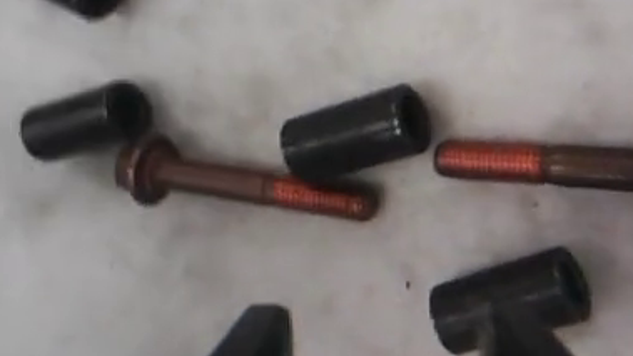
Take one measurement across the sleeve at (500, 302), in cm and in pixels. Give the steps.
True span ≈ 3.8 cm
Edge pixels: (431, 320), (586, 280)
Span in the image = √((586 - 431)² + (320 - 280)²) = 160 px
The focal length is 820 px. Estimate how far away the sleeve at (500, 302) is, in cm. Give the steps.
Depth = focal length · true span / span in the image = 820 · 3.8 / 160 = 19.5 cm
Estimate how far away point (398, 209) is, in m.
0.213
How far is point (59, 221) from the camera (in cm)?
26.1
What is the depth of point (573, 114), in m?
0.191
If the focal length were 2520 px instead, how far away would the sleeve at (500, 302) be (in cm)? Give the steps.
Depth = focal length · true span / span in the image = 2520 · 3.8 / 160 = 59.9 cm
